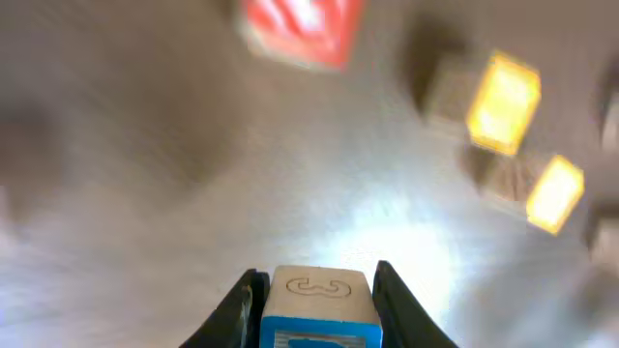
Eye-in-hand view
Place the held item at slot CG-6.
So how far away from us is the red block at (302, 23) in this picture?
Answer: 10.0 cm
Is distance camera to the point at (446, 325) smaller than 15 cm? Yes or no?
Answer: no
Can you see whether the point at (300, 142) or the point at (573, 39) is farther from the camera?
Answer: the point at (573, 39)
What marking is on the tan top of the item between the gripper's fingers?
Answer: a curvy, mustache-like outline
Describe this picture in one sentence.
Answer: A dark gripper holds an object with a tan top and a blue band above a grey surface, where blurry red and yellow-topped blocks are scattered.
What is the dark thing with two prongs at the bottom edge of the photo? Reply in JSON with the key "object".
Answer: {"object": "gripper"}
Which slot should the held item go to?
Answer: The held item should go to slot CG-6.
